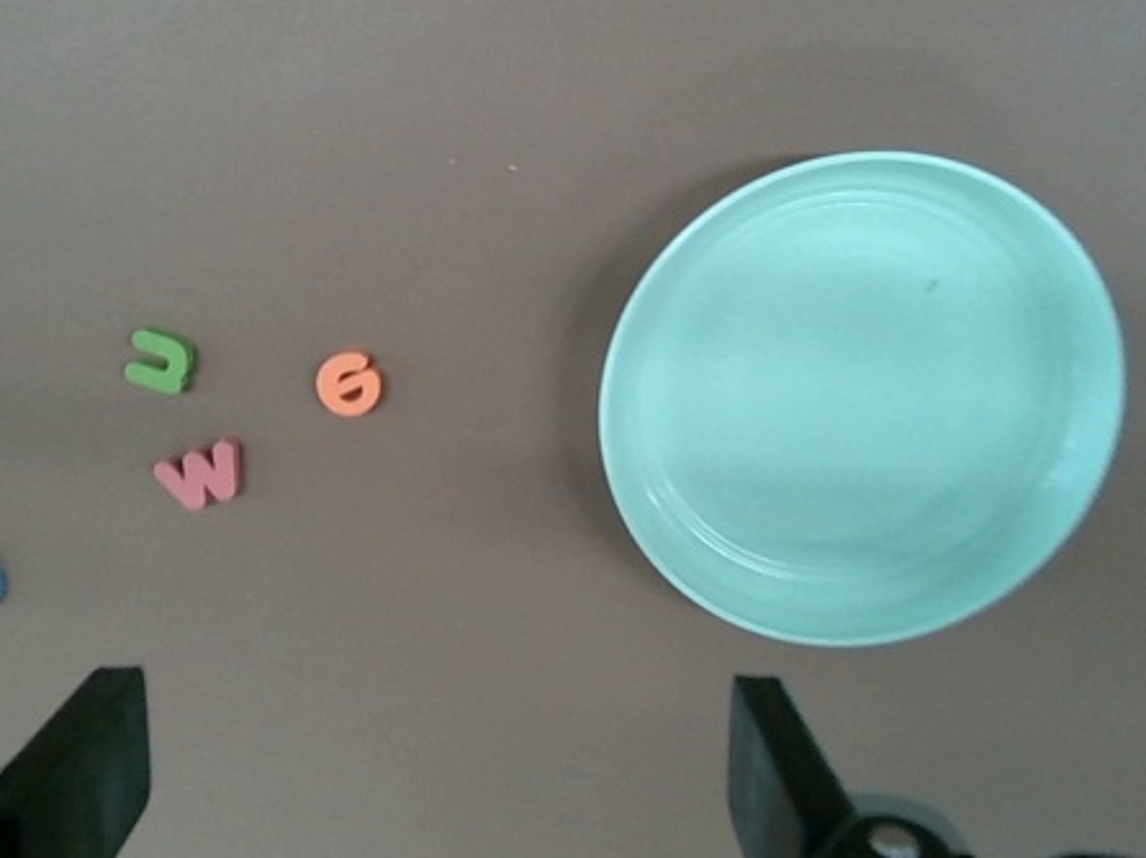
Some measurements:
check: width of the blue plate located at (862, 402) < 30 cm? Yes or no?
Answer: Yes.
